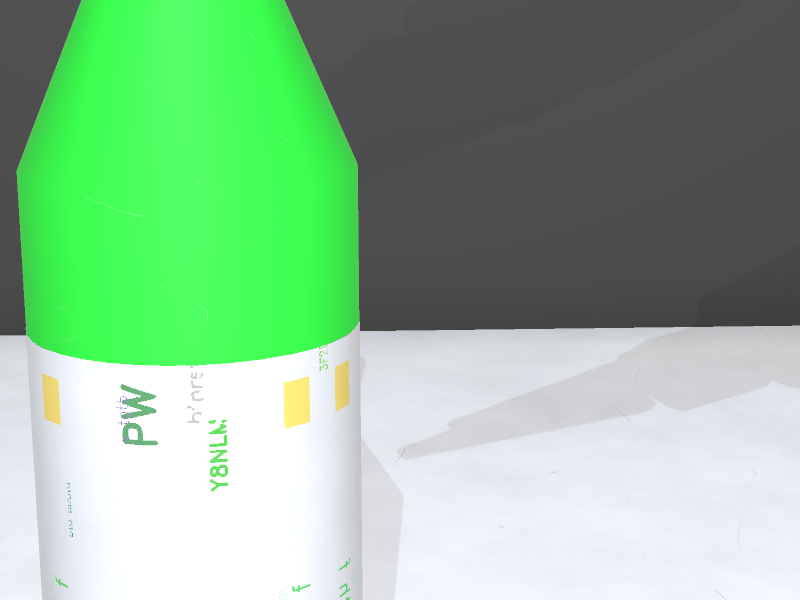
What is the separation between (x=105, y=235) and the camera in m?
0.324

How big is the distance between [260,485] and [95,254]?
60 mm

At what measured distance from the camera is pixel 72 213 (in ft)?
1.069

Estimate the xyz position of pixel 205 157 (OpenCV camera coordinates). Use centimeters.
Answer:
(-4.0, -2.9, 32.1)

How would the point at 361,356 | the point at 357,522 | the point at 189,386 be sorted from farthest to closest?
the point at 361,356 → the point at 357,522 → the point at 189,386

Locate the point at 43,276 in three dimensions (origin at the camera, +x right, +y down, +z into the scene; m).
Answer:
(-0.076, -0.005, 0.336)

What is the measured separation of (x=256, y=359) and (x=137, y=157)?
0.160 feet

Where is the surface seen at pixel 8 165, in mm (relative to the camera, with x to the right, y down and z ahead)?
(-228, -78, 920)

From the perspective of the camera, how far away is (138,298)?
1.066 ft

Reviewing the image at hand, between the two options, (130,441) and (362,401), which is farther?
(362,401)

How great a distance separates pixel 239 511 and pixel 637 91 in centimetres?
63.3

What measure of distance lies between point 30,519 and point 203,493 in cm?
34.0

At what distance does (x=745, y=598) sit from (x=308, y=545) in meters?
0.273

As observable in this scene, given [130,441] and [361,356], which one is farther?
[361,356]

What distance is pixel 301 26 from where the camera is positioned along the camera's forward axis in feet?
2.976

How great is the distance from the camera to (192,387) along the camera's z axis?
329mm

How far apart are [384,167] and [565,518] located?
1.091 feet

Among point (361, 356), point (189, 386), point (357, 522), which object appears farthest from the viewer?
point (361, 356)

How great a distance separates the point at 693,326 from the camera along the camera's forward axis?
3.140 ft

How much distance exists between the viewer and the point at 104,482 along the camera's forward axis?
33.7cm

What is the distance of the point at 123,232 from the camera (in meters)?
0.322

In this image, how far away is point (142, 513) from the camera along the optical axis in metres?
0.336
